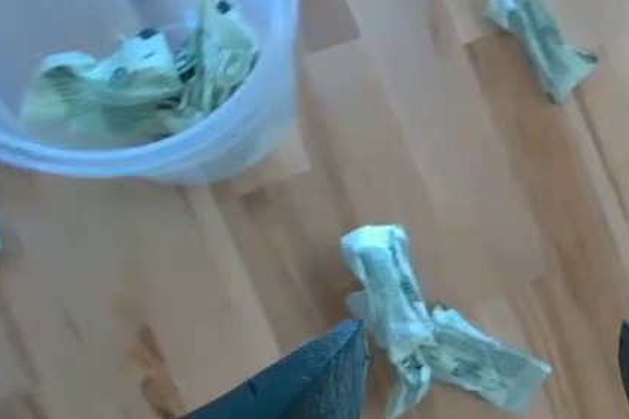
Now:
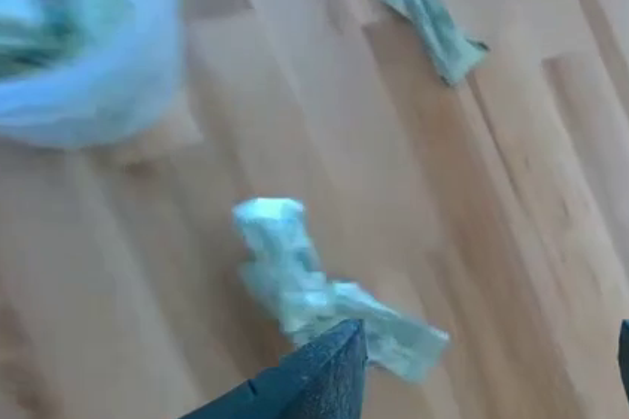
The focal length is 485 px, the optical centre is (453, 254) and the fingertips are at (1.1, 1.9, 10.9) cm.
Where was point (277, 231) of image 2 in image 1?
[383, 261]
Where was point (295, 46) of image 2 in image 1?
[399, 70]
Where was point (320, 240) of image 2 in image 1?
[422, 268]
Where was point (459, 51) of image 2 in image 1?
[567, 65]
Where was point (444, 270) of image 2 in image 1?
[548, 298]
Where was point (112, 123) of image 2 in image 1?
[233, 157]
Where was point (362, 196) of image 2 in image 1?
[464, 221]
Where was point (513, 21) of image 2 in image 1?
[628, 29]
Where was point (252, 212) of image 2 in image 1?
[359, 241]
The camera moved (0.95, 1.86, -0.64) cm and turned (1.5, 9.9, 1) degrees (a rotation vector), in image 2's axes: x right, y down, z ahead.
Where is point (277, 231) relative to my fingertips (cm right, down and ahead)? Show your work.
In image 1: (383, 261)
Lens distortion: small
Corrected for the turn = (383, 261) rotated by (-1.5, -9.9, -1) degrees = (295, 276)
Disparity in y = 276 - 231 = 45 px
Pixels from centre = 276 - 254 = 22 px
Depth = (focal length * move down - pixels from centre * move ahead) / disparity = (485 * 1.86 - 22 * (-0.64)) / 45 = (902.1 - (-14.08)) / 45 = 916.18 / 45 = 20.4 cm
Right of the camera = (x - centre x) * depth / focal length = (277 - 453) * 20.4 / 485 = -7.4 cm
Down from the camera = (y - centre y) * depth / focal length = (231 - 254) * 20.4 / 485 = -1.0 cm
Offset = (right, down, depth) - fingertips = (-7.4, -1.0, 20.4) - (1.1, 1.9, 10.9) = (-8.5, -2.9, 9.5) cm
If I closed now, would that point be between the fingertips? no
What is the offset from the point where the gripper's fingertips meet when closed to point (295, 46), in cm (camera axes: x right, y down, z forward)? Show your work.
In image 1: (399, 70)
Lens distortion: small
Corrected for the turn = (399, 70) rotated by (-1.5, -9.9, -1) degrees = (309, 80)
Disparity in y = 80 - 46 = 34 px
Pixels from centre = 80 - 254 = -174 px
Depth = (focal length * move down - pixels from centre * move ahead) / disparity = (485 * 1.86 - (-174) * (-0.64)) / 34 = (902.1 - 111.36) / 34 = 790.74 / 34 = 23.3 cm
Right of the camera = (x - centre x) * depth / focal length = (295 - 453) * 23.3 / 485 = -7.6 cm
Down from the camera = (y - centre y) * depth / focal length = (46 - 254) * 23.3 / 485 = -10.0 cm
Offset = (right, down, depth) - fingertips = (-7.6, -10.0, 23.3) - (1.1, 1.9, 10.9) = (-8.7, -11.9, 12.4) cm
If I closed now, would that point be between the fingertips? no
